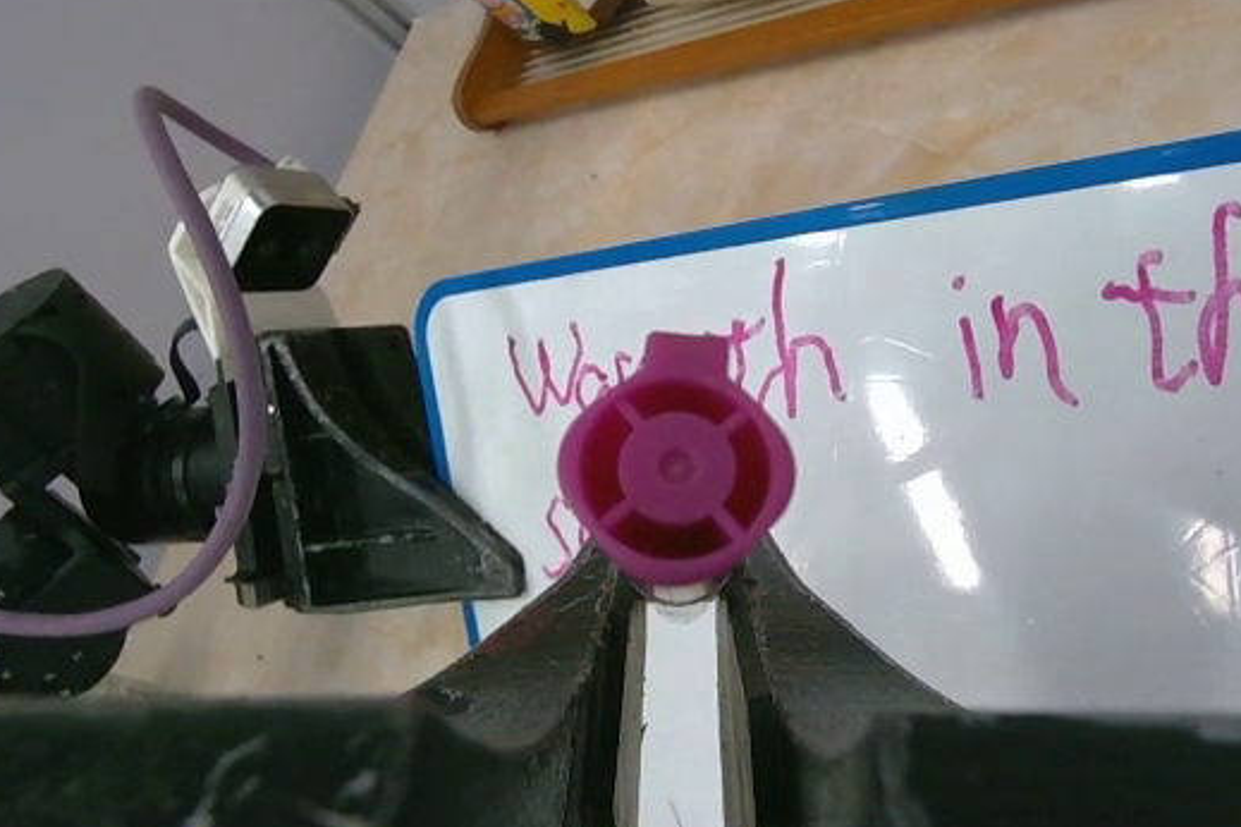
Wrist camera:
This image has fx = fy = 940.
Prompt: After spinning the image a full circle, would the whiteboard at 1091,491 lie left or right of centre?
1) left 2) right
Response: 2

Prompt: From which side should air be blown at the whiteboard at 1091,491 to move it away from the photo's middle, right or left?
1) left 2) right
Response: 1

